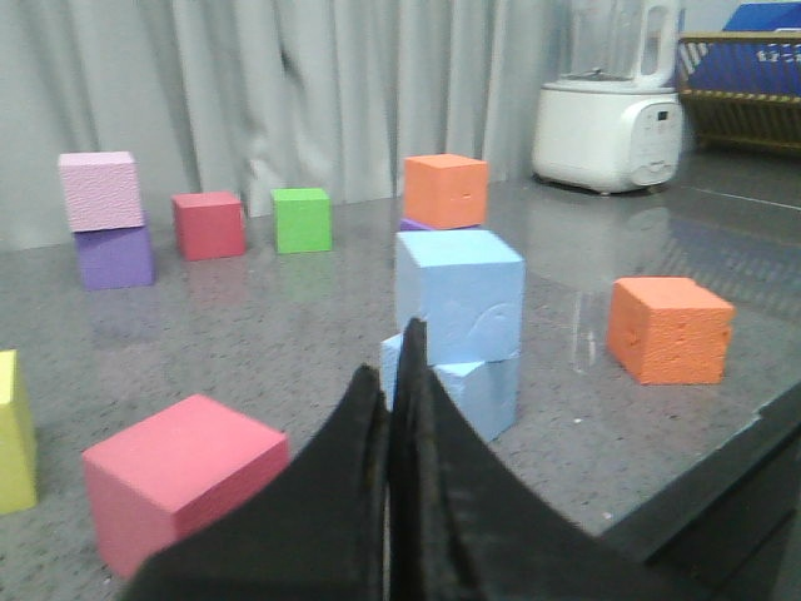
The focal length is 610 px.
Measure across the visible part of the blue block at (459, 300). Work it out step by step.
Real size ≈ 7.9 cm
Edge pixels: (459, 231), (459, 362)
Size in pixels = 362 - 231 = 131 px
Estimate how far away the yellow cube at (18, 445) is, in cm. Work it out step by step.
Real size ≈ 7.8 cm
Edge pixels: (18, 361), (18, 510)
Size in pixels = 510 - 361 = 149 px
Distance from the camera = focal length · real size / size in pixels = 610 · 7.8 / 149 = 31.9 cm
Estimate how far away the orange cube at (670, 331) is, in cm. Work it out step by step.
Real size ≈ 8.2 cm
Edge pixels: (670, 277), (670, 383)
Size in pixels = 383 - 277 = 106 px
Distance from the camera = focal length · real size / size in pixels = 610 · 8.2 / 106 = 47.2 cm
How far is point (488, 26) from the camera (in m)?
1.01
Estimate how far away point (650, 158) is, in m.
1.01
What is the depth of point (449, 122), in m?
1.01
